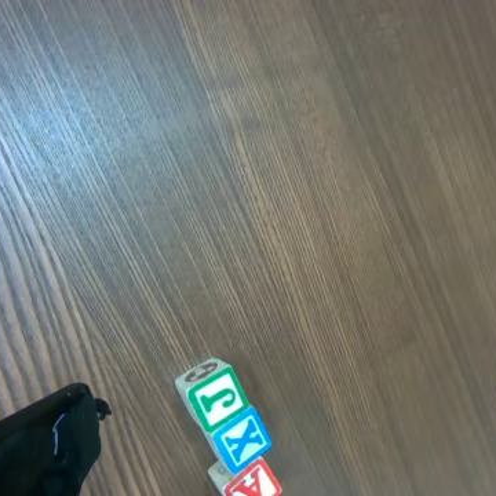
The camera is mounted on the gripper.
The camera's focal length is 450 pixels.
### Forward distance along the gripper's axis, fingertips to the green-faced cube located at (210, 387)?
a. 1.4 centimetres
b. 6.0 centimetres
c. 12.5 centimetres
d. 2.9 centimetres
c

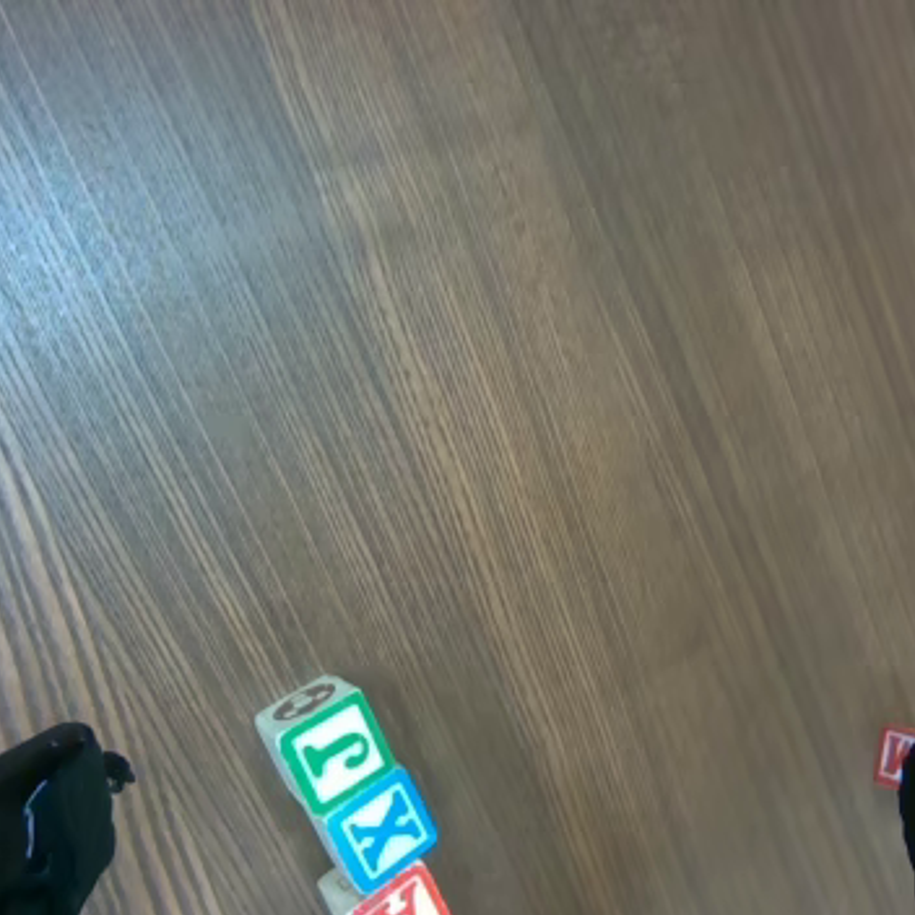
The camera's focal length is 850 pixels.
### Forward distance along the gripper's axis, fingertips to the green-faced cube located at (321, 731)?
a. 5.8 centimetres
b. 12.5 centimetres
b

